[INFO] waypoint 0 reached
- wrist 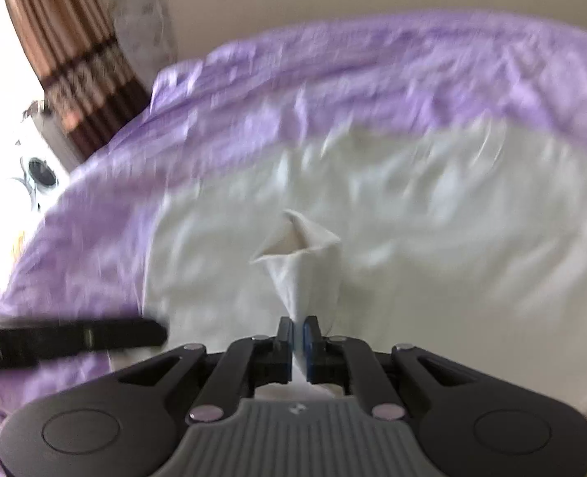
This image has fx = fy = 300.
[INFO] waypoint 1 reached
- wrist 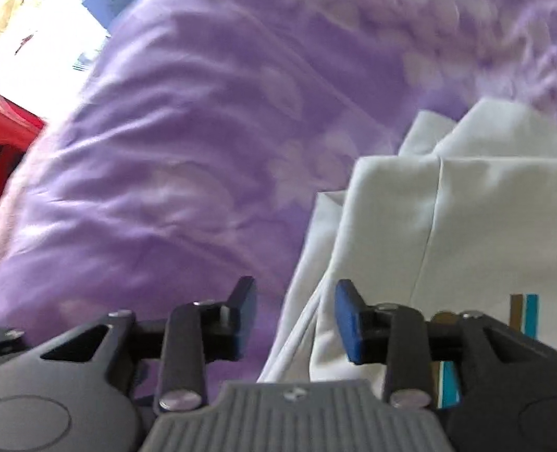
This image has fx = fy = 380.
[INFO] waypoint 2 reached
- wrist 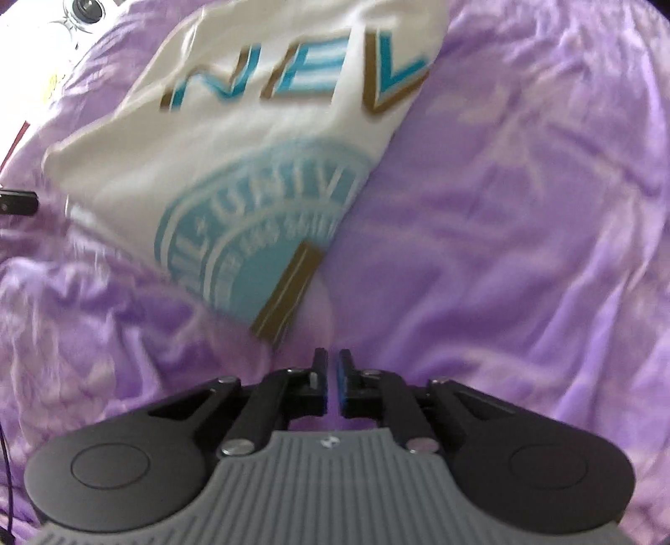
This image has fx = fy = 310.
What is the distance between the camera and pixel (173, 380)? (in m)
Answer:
0.171 m.
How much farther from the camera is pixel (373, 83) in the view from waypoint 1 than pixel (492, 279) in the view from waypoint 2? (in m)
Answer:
0.075 m.
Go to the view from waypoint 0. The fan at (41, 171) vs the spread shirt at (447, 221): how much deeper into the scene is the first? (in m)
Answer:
1.434 m.
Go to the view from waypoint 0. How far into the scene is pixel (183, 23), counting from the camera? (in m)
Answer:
1.417 m.
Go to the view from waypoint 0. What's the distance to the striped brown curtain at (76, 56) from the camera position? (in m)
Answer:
1.072 m.
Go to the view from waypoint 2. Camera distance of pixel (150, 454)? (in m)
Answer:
0.049 m.
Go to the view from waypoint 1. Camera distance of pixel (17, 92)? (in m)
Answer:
1.560 m.
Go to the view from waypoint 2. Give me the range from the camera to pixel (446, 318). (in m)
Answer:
0.177 m.
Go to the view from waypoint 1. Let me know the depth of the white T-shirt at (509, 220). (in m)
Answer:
0.192 m.
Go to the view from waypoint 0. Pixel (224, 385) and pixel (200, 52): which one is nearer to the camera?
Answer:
Pixel (224, 385).
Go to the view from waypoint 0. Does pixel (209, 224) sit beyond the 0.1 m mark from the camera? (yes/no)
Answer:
Yes.
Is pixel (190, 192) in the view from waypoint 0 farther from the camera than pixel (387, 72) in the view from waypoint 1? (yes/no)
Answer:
Yes.
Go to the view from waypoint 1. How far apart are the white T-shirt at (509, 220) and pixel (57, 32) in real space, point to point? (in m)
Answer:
2.185 m.
